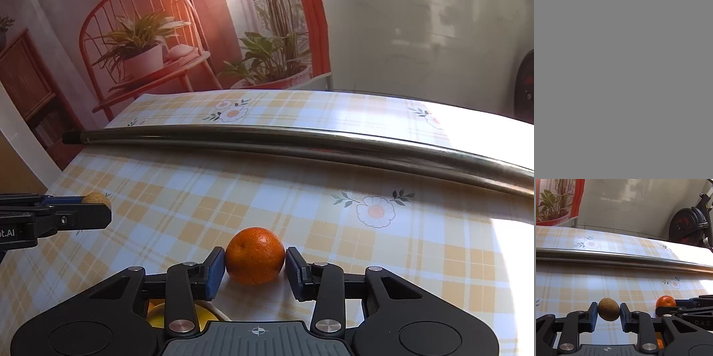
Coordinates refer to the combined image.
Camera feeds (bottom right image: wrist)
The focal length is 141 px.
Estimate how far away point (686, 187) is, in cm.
113.1
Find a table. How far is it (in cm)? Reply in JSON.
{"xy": [554, 281], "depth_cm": 24.0}
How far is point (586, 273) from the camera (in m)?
0.271
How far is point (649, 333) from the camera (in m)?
0.072
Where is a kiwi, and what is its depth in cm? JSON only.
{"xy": [608, 309], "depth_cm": 13.5}
